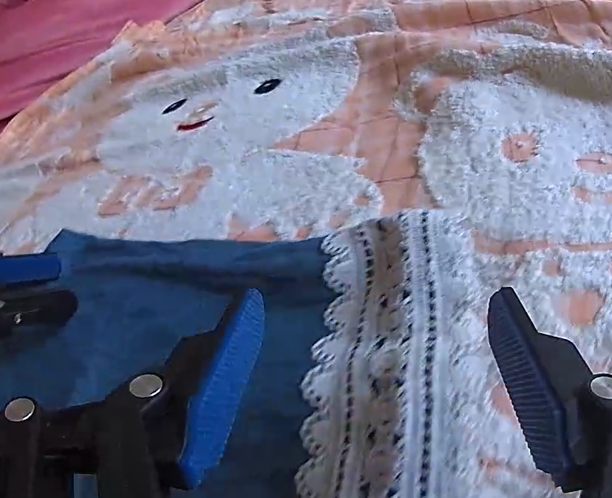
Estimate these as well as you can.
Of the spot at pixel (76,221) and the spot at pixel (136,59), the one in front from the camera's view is the spot at pixel (76,221).
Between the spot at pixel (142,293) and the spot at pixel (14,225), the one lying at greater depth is the spot at pixel (14,225).
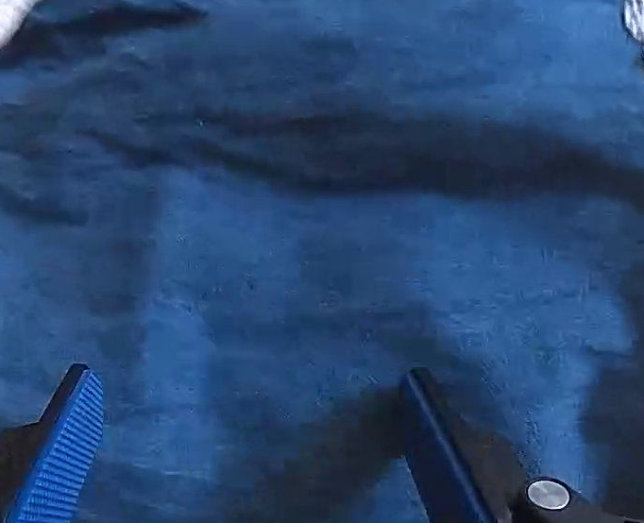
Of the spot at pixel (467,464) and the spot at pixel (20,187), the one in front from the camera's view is the spot at pixel (467,464).
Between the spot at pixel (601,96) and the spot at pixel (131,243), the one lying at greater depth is the spot at pixel (131,243).
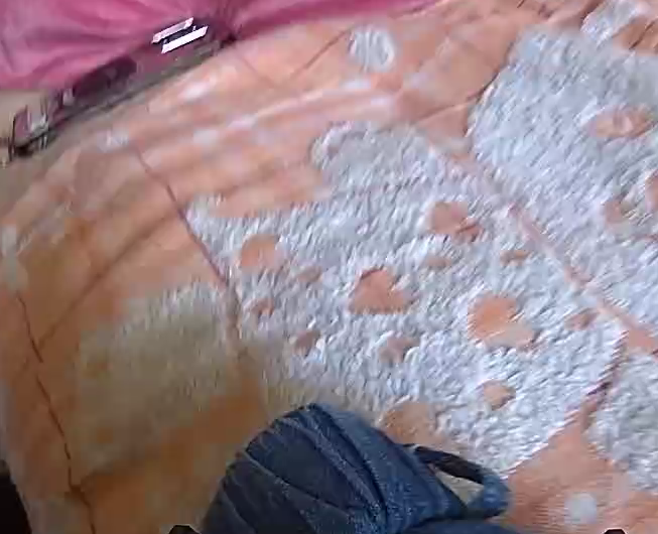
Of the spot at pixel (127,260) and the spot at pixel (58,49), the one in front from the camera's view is the spot at pixel (127,260).
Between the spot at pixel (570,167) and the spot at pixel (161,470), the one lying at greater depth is the spot at pixel (570,167).
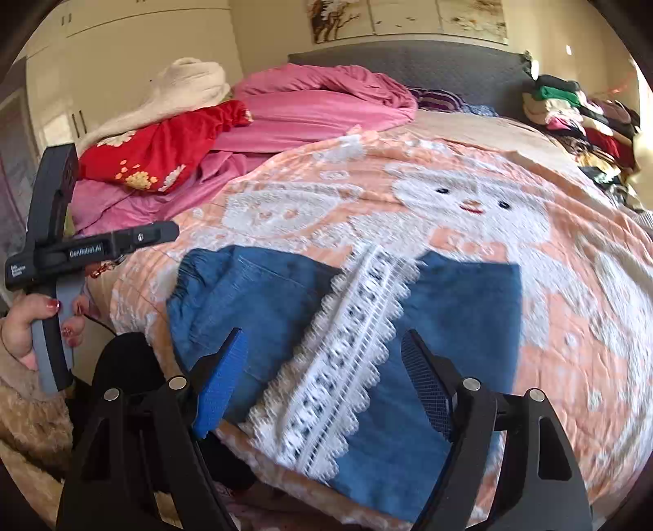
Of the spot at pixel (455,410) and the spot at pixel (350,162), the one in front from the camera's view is the spot at pixel (455,410).
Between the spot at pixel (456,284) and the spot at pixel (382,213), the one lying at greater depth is the spot at pixel (382,213).
